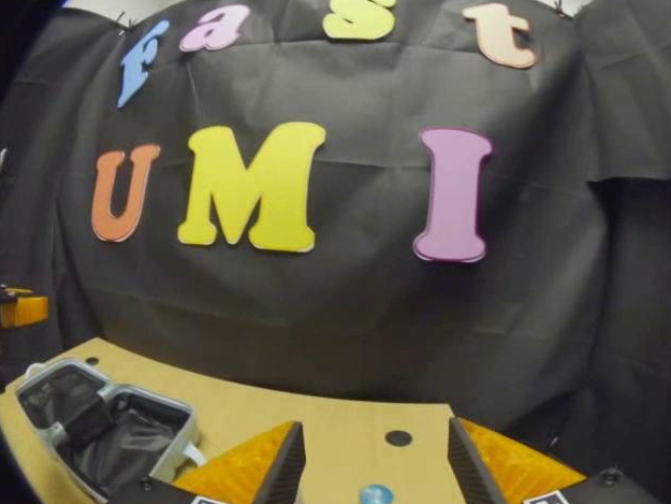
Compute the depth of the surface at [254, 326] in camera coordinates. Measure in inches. around 31.7 in
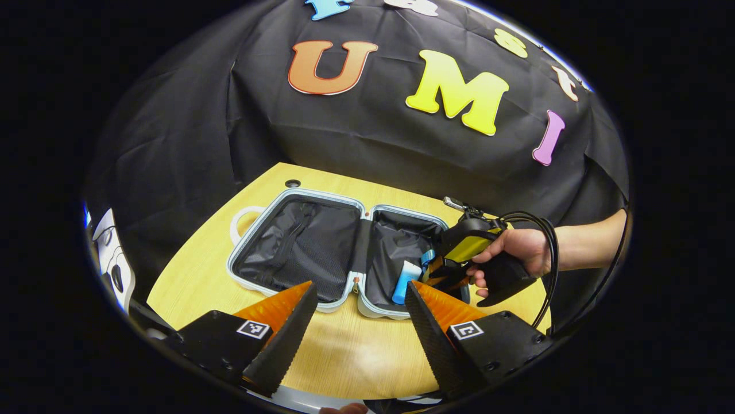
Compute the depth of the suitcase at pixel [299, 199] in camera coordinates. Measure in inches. around 17.6 in
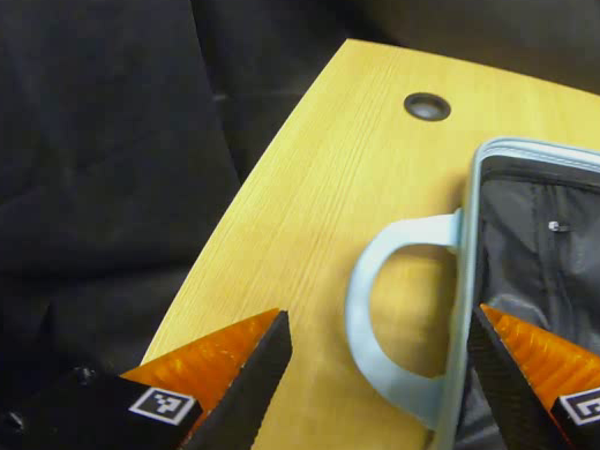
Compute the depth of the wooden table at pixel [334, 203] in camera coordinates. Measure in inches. around 12.1 in
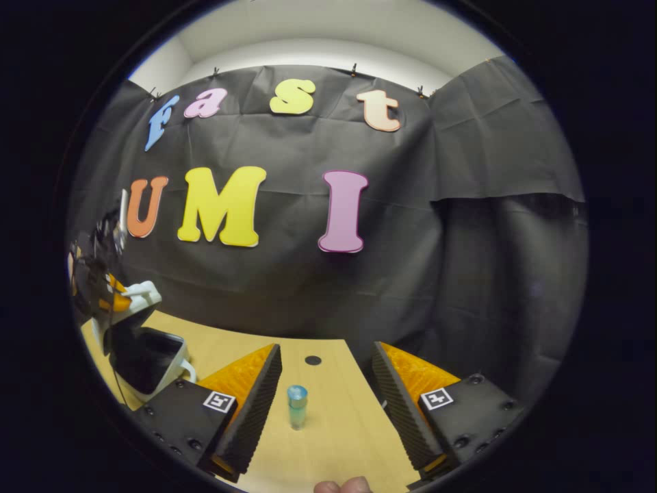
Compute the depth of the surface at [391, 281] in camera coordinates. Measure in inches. around 33.7 in
